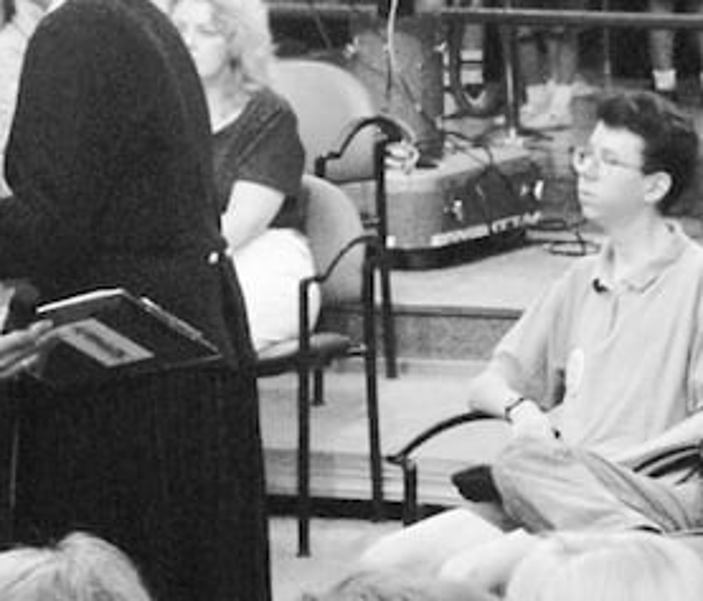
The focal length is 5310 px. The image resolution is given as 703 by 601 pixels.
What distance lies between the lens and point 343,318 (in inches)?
489

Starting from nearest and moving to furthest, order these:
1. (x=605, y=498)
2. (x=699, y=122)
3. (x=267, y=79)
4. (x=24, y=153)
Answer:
(x=24, y=153) → (x=605, y=498) → (x=267, y=79) → (x=699, y=122)

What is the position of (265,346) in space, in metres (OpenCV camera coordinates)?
(-0.18, 0.09, 11.03)

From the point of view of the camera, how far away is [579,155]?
9.30 metres

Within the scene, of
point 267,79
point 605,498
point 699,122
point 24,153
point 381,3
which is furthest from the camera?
point 699,122

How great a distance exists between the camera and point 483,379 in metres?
9.29

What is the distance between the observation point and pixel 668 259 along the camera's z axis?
9186mm

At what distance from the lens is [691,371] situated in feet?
29.7

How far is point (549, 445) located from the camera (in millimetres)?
8507

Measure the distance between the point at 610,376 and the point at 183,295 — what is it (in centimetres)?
219

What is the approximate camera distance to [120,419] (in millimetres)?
7068

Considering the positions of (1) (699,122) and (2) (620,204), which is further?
(1) (699,122)

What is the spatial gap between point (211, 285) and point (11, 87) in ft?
13.6

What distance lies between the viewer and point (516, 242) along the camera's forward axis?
13.7 metres

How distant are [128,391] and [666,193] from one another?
231 cm

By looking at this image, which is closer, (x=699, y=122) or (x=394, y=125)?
(x=394, y=125)

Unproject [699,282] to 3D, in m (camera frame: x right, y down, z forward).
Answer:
(0.60, -0.03, 9.10)

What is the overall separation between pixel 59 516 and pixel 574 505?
1.49m

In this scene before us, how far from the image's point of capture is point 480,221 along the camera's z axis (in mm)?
13459

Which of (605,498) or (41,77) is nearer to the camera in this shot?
(41,77)

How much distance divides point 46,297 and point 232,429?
372mm

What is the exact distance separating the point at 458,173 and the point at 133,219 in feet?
20.8

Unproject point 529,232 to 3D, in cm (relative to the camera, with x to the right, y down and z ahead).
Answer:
(46, -18, 1388)
